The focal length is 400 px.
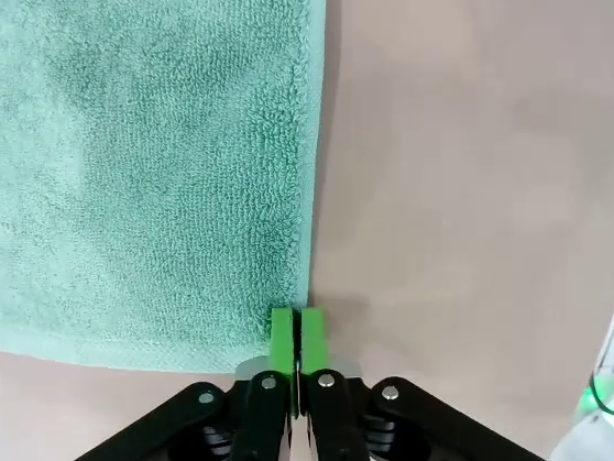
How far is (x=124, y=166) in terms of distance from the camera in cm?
14.3

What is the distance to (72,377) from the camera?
0.17 m

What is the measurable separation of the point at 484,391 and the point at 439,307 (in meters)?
0.06

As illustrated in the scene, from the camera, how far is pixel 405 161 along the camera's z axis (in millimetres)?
146

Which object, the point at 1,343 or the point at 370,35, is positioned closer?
the point at 370,35

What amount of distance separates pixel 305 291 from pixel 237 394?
0.197ft

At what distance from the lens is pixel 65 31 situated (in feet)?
0.42

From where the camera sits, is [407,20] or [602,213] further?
[602,213]

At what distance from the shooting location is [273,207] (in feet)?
0.48

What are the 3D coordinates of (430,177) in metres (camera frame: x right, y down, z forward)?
(0.048, -0.020, 0.147)

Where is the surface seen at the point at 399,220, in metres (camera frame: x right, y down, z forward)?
(0.036, -0.004, 0.151)

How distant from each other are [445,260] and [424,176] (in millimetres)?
36

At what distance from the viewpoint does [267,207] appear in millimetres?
147

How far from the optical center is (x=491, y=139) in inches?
5.67

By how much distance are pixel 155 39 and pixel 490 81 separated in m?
0.13

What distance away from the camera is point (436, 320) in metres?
0.16

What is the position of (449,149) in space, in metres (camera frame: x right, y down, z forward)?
(0.055, -0.031, 0.145)

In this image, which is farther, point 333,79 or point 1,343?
point 1,343

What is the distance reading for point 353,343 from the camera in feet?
0.54

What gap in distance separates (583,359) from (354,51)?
0.637ft
